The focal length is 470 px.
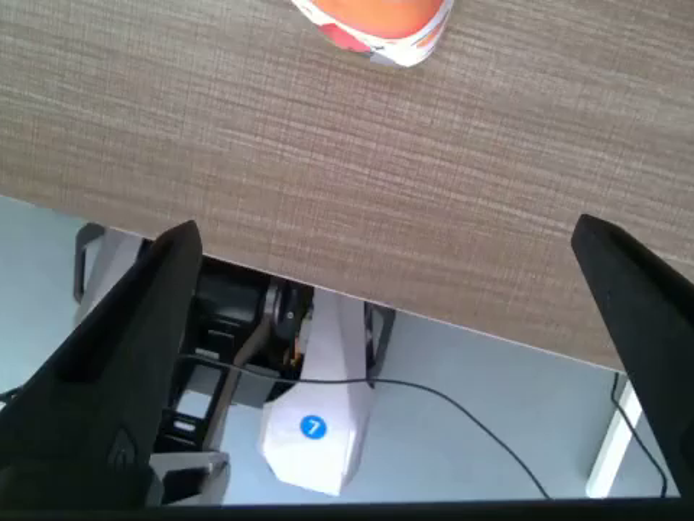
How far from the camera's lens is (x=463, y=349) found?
3.641 feet

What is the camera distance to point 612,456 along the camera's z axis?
1110 mm

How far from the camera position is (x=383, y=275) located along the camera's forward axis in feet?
0.830

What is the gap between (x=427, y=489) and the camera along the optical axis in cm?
119.5

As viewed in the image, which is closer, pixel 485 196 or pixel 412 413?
pixel 485 196

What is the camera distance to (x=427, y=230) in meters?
0.244

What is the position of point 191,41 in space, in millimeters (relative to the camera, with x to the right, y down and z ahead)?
(-79, -111, 238)

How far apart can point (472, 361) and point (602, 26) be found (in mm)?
981

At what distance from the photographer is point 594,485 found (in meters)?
1.126

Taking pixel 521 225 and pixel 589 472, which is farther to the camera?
pixel 589 472

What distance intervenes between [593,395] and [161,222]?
3.741ft

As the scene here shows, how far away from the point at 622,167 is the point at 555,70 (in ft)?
0.185

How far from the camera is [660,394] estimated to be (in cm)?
8.7

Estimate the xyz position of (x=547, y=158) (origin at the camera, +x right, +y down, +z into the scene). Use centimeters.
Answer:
(9.7, -5.0, 22.9)

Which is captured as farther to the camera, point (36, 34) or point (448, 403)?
point (448, 403)

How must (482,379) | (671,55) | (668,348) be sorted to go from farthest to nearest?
(482,379)
(671,55)
(668,348)

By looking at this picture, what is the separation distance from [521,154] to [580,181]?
0.032 meters

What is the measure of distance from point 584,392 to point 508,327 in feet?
3.339

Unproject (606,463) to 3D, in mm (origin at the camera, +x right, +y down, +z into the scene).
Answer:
(617, 484, 1116)

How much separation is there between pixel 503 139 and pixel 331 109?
0.086 metres

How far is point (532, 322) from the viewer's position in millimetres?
249

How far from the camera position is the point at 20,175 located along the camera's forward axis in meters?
0.267

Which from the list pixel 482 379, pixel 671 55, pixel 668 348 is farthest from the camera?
pixel 482 379
